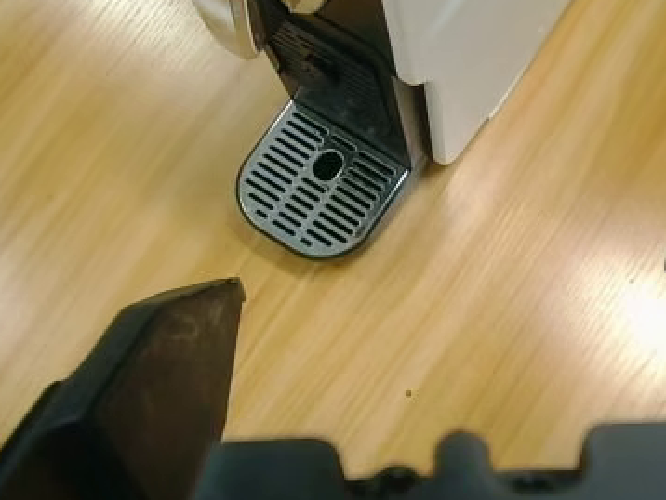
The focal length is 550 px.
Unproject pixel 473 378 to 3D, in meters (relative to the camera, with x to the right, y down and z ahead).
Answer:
(0.079, 0.073, 0.302)

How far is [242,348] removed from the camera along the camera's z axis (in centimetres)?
33.7

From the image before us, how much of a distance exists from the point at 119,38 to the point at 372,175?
0.677 feet

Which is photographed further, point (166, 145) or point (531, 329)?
point (166, 145)

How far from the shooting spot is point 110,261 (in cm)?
37.0

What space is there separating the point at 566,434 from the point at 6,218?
0.36 m

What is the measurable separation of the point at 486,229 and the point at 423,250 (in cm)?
4.0

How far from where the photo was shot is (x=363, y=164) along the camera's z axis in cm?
32.6

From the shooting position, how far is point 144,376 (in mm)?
91

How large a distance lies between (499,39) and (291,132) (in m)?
0.13

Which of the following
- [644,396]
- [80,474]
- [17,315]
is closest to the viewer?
[80,474]

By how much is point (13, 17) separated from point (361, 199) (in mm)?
283

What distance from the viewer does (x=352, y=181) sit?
32.5 centimetres

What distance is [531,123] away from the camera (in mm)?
340

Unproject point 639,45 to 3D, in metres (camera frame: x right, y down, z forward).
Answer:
(0.194, -0.132, 0.340)

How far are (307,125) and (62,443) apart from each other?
28.0 cm

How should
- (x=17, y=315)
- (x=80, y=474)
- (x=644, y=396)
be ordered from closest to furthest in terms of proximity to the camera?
(x=80, y=474) < (x=644, y=396) < (x=17, y=315)

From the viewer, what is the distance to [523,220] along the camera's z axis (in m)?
0.32

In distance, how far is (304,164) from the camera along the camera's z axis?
33.4 centimetres

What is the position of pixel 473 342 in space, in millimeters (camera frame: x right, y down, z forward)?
(80, 53, 308)

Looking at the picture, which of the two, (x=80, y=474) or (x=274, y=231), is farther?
(x=274, y=231)

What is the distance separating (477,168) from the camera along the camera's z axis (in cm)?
33.9

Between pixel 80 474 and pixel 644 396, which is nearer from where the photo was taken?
pixel 80 474
